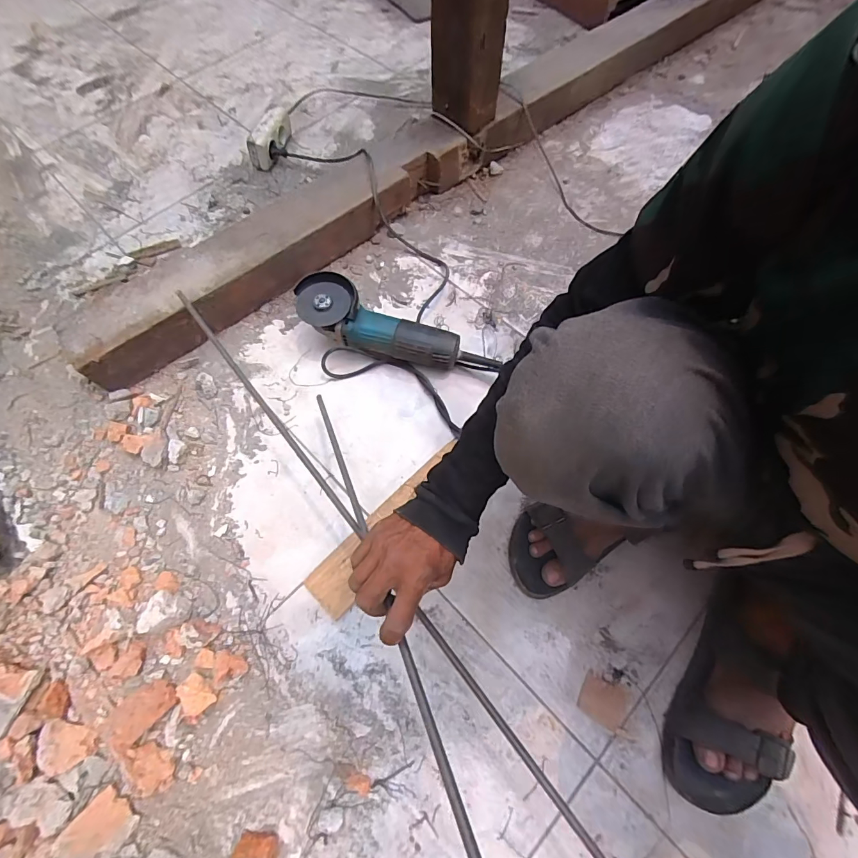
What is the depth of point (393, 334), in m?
0.634
